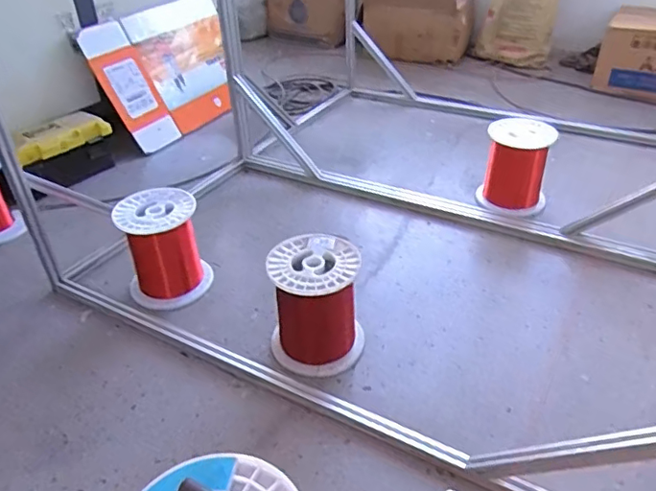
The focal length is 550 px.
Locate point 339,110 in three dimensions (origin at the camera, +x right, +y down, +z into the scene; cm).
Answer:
(4.6, -56.5, 230.3)

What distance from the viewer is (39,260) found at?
1.460 m

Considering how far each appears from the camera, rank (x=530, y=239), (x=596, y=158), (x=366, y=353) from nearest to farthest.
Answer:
(x=366, y=353)
(x=530, y=239)
(x=596, y=158)

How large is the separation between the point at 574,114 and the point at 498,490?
5.681ft

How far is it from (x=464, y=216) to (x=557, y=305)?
0.422 meters

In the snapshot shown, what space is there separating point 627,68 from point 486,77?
0.581m

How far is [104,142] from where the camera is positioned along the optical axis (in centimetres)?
187.6

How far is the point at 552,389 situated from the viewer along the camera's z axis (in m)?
1.124

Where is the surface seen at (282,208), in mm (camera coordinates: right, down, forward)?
(-143, -116, 1728)

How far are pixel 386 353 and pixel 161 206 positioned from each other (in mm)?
623

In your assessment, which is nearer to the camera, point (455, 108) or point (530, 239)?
point (530, 239)

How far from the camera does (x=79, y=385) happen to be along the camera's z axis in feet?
3.862

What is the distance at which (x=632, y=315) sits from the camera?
1.292m

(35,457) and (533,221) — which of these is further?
(533,221)

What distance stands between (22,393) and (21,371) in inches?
2.62

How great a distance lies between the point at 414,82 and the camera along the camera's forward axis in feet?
8.356

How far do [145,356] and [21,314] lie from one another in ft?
1.243

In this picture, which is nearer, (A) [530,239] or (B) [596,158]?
(A) [530,239]

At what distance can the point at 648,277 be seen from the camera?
4.605 ft

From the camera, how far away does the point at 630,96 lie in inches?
91.29

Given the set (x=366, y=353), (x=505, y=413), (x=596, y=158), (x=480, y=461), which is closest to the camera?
(x=480, y=461)

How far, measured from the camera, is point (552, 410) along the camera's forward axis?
108.2 cm

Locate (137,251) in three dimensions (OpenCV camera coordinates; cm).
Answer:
(-45.8, 1.5, 132.1)
